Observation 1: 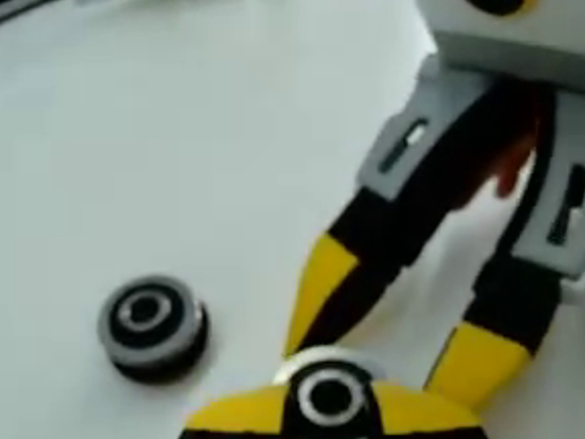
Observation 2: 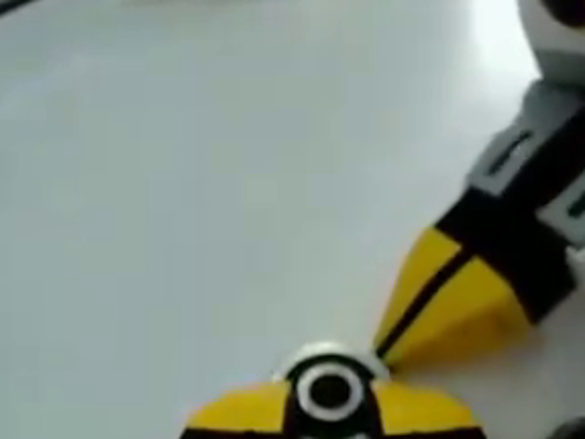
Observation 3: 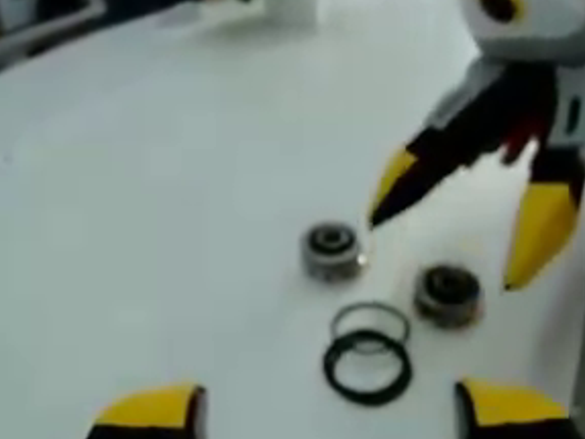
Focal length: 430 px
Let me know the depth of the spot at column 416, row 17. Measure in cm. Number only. 89.9
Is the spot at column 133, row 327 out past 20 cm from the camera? yes
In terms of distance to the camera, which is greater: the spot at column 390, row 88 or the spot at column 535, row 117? spot at column 390, row 88
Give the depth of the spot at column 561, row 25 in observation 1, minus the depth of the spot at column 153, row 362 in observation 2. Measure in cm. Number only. -6.6
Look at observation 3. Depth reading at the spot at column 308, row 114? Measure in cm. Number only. 48.7
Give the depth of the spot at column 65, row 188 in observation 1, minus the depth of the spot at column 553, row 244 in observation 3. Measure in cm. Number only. 9.5
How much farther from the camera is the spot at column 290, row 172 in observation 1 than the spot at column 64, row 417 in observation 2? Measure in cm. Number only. 11.0
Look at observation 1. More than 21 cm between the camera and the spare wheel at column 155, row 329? no
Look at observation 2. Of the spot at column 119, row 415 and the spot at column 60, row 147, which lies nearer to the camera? spot at column 119, row 415
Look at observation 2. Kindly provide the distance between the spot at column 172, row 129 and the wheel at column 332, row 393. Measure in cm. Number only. 22.2
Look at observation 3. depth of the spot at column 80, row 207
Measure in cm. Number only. 37.0
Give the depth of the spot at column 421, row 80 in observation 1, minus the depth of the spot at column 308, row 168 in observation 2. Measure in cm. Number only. -8.8
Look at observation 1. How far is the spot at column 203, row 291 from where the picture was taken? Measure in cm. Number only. 18.7
